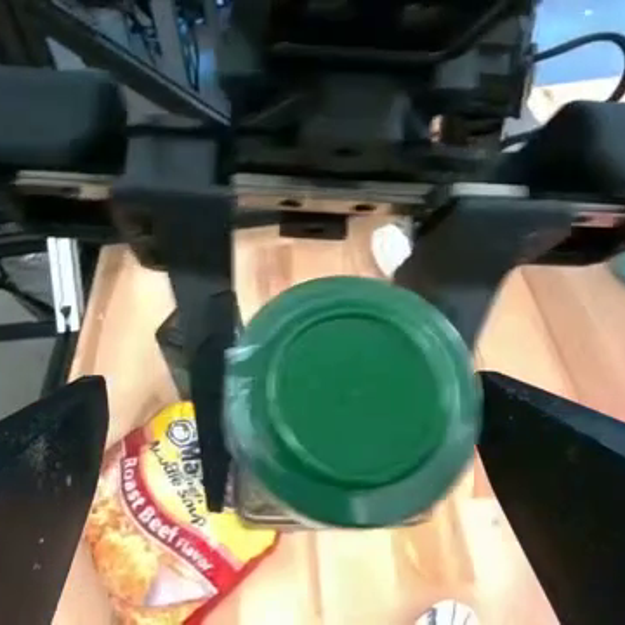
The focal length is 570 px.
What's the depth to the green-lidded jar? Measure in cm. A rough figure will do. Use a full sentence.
The range from the camera to the green-lidded jar is 10 cm.
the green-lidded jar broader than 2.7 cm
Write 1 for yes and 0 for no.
1
